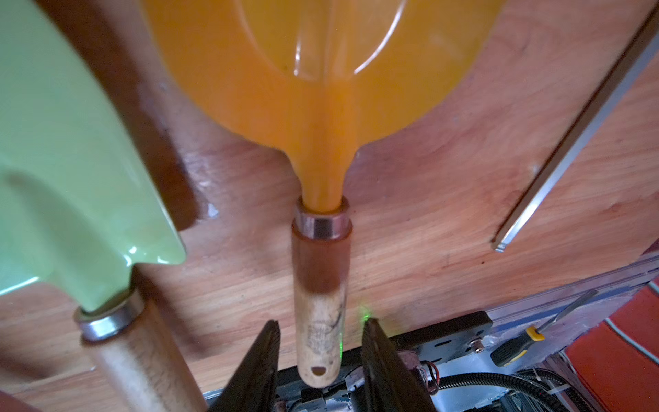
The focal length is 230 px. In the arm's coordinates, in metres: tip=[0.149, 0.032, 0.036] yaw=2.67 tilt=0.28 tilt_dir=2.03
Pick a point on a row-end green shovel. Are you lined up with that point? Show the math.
Row-end green shovel: pixel (85, 222)
Where the gripper would land: (323, 332)
Error right in the picture ~ -0.072 m
Error up in the picture ~ 0.049 m
Picture right, in the arm's axes = (cos(yaw), sin(yaw)) = (cos(2.67), sin(2.67)) = (-0.891, 0.454)
Picture up, in the arm's axes = (-sin(yaw), cos(yaw)) = (-0.454, -0.891)
Move = error right * picture right + error up * picture up = -0.072 * (-0.891, 0.454) + 0.049 * (-0.454, -0.891) = (0.042, -0.076) m
Goal = tip + move = (0.149, 0.032) + (0.042, -0.076) = (0.191, -0.044) m
Length of the move = sqrt(0.042**2 + (-0.076)**2) = 0.087 m
Lined up (within 0.02 m)? 0.087 >= 0.02, so no
